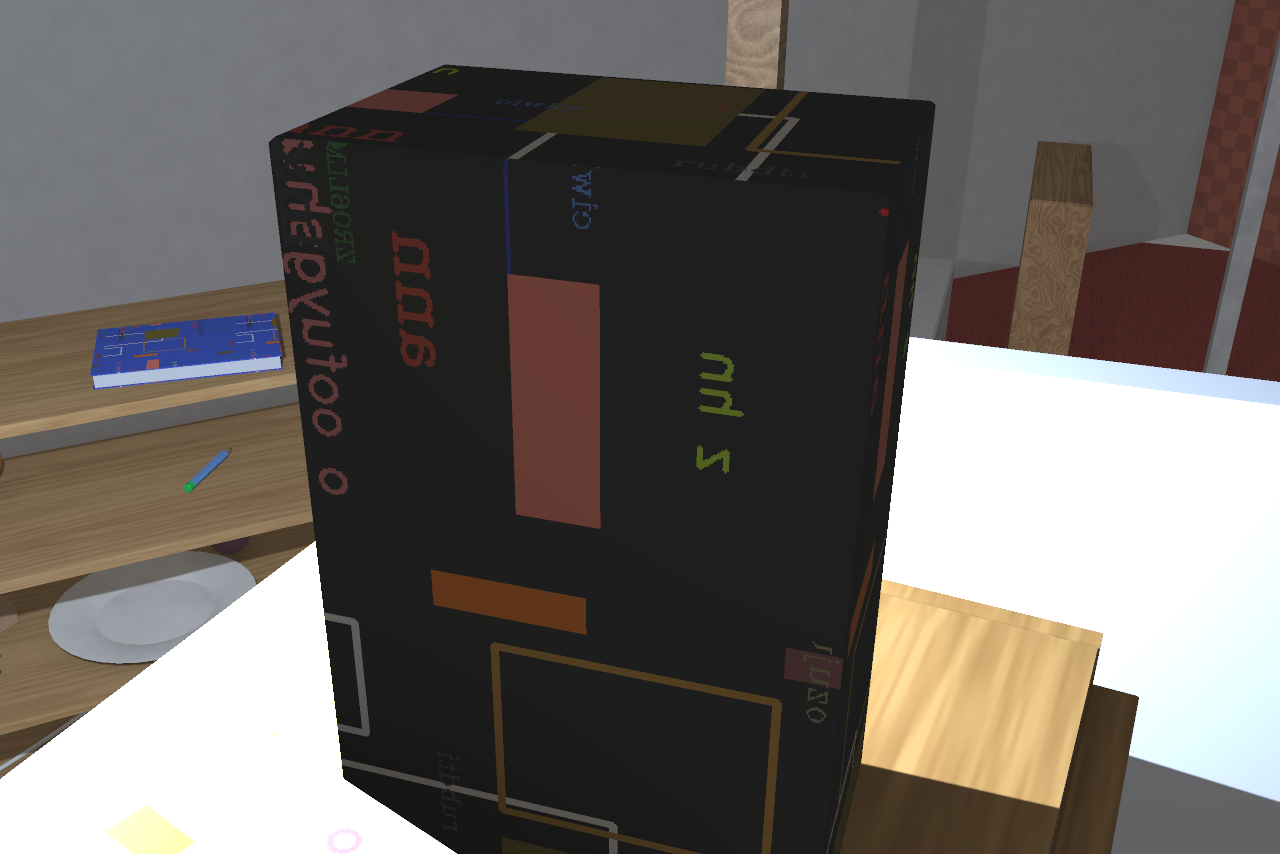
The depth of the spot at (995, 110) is 373.8 cm.
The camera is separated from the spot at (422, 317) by 20.0 cm.
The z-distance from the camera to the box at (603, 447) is 20.0 cm.
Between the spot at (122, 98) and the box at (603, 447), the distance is 272.4 cm.
